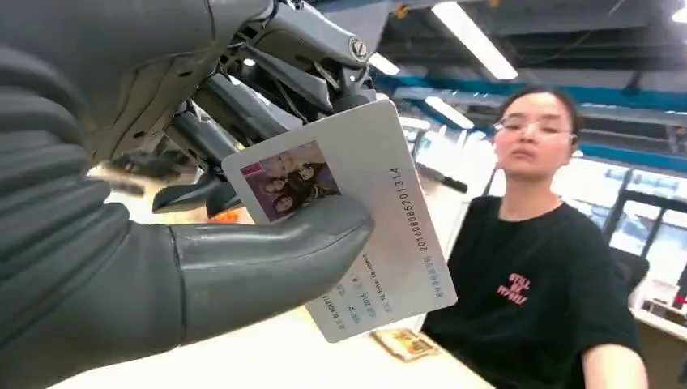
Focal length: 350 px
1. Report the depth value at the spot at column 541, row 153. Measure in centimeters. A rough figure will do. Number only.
65
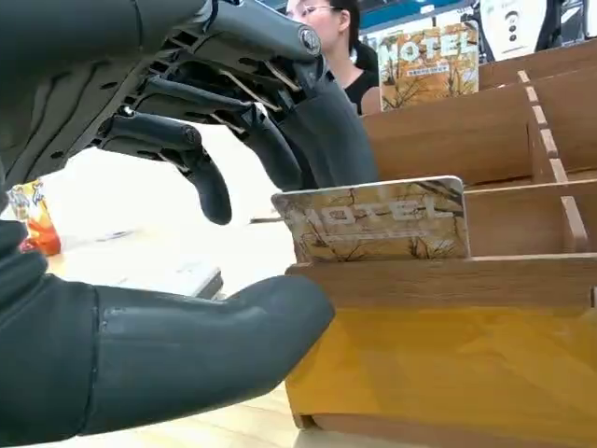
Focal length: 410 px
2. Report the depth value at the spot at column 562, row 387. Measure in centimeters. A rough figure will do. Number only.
13
